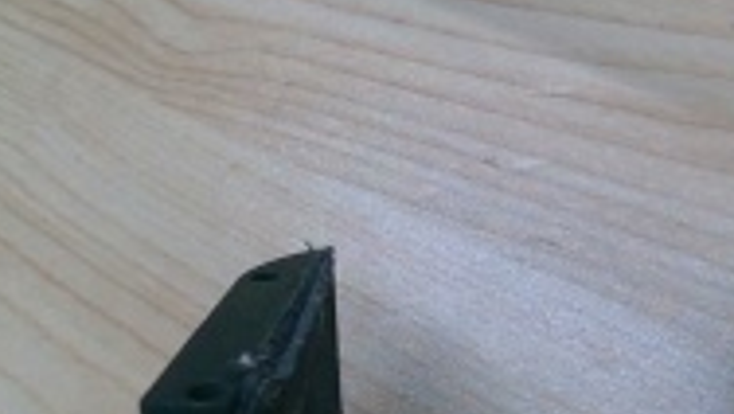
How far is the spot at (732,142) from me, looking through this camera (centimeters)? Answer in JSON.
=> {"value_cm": 12.3}
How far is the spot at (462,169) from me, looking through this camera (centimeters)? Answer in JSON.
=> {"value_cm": 12.9}
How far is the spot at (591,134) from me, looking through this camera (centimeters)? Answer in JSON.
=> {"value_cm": 12.9}
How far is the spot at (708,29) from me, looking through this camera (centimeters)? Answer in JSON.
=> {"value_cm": 13.6}
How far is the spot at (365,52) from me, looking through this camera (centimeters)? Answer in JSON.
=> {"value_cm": 14.7}
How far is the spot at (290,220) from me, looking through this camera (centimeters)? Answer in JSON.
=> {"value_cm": 13.0}
